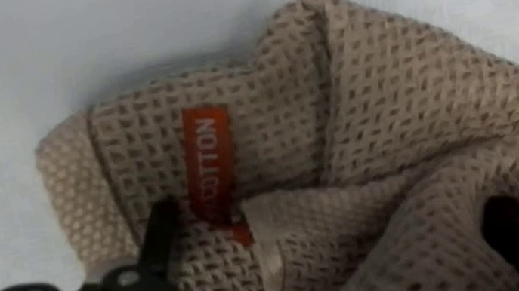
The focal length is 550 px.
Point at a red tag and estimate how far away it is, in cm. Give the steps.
Position in the image: (207, 139)
Edge pixels: (198, 108), (222, 228)
Span in the image = √((222 - 198)² + (228 - 108)²) = 122 px
Physical span ≈ 3.3 cm
Distance from the camera = focal length · physical span / span in the image = 550 · 3.3 / 122 = 14.9 cm
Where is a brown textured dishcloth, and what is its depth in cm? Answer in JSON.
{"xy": [395, 127], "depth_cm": 14.4}
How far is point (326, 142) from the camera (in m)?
0.148
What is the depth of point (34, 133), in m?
0.173
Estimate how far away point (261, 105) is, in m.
0.147
